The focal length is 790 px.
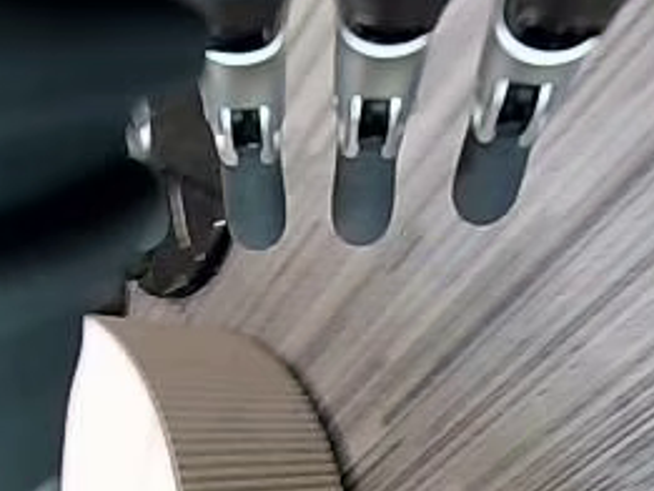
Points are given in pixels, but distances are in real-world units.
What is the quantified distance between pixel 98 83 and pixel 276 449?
0.862 m

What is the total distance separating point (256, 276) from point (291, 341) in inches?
4.57

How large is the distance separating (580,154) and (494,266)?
128mm

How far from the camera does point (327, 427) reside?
3.174 feet

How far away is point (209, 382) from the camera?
892 millimetres

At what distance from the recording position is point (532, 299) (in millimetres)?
821

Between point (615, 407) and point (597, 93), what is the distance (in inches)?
11.39

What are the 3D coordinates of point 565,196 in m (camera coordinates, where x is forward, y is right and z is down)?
(0.819, 0.221, -0.040)

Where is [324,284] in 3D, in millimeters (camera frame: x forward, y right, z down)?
(1011, -3, 50)

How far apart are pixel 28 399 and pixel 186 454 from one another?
761 mm

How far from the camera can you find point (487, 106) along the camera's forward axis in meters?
0.145

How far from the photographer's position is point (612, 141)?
0.801m

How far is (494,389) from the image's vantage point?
828 millimetres

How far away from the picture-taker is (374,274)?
957mm

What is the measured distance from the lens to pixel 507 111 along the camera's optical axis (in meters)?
0.146

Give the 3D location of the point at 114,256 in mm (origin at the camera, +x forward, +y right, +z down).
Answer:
(60, -16, 1)

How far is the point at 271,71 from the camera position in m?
0.124
